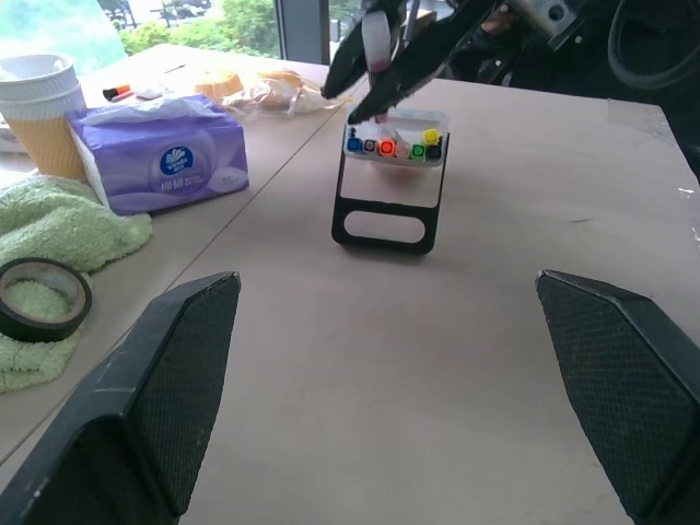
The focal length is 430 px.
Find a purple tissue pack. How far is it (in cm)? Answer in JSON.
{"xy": [159, 153], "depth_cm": 32.0}
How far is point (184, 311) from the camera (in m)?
0.07
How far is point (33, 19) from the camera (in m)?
0.72
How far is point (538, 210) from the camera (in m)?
0.36
